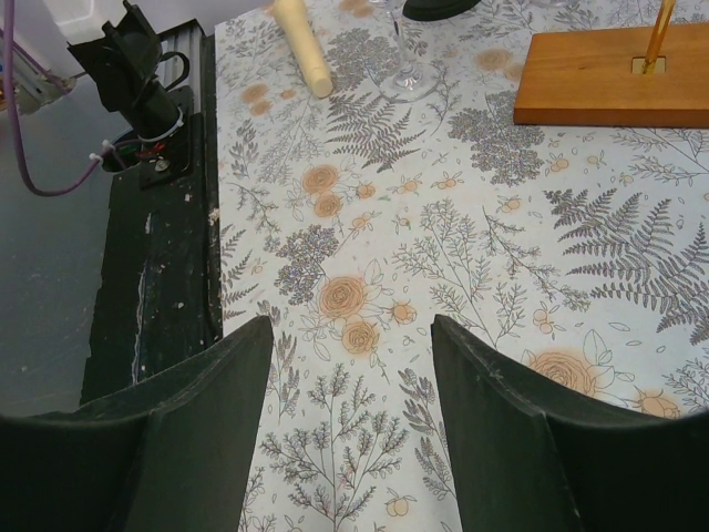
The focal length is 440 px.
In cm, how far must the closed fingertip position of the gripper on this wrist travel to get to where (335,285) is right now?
22.1

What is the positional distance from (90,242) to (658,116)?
58.3cm

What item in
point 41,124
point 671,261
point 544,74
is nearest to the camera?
point 671,261

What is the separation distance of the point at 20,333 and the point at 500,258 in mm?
477

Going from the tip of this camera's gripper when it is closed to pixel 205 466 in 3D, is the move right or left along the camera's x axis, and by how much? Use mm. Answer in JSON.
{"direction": "left", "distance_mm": 28}

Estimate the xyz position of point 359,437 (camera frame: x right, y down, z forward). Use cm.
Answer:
(0.3, 11.3, 29.5)

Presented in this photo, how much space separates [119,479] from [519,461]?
0.197 feet

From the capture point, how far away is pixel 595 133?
1.259ft

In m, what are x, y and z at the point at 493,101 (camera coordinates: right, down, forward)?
(0.141, -0.173, 0.442)

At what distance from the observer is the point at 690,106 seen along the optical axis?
346 mm

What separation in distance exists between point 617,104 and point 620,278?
0.540 feet

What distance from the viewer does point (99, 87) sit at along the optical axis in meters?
0.486

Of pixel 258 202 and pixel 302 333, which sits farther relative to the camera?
pixel 258 202

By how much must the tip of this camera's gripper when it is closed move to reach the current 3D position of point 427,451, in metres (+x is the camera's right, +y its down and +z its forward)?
(0.048, 0.097, 0.129)

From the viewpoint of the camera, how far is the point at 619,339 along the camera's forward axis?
0.931ft

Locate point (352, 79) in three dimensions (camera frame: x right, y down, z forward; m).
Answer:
(-0.003, -0.235, 0.532)

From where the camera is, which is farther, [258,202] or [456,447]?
[258,202]

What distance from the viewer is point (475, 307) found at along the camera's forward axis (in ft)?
1.063

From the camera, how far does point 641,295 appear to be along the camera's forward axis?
29.5cm

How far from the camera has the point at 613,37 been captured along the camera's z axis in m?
0.415

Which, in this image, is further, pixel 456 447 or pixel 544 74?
pixel 544 74

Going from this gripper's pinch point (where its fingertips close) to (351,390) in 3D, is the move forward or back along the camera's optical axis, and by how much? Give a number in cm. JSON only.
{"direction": "forward", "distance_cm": 16.6}

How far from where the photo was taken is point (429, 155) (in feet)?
1.389

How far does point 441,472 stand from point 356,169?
29.1 centimetres

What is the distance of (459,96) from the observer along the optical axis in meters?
0.460

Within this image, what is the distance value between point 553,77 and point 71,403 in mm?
529

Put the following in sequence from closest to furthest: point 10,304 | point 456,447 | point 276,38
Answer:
point 456,447 < point 10,304 < point 276,38
